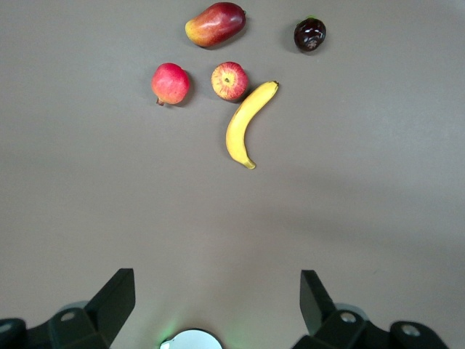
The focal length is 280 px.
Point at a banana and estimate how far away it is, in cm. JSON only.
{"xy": [260, 96], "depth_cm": 57.6}
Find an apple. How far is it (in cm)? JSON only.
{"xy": [229, 79], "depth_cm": 54.8}
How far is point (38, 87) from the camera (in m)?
0.640
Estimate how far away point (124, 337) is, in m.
0.750
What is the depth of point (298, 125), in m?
0.618
